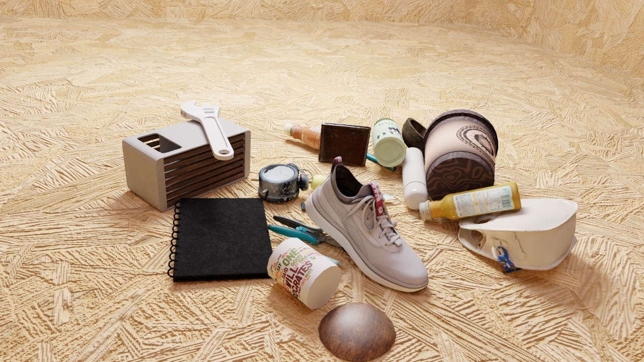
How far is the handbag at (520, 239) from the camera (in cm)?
87.7
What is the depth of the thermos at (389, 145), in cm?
117.9
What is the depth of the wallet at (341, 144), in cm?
112.0
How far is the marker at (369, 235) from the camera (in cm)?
86.7
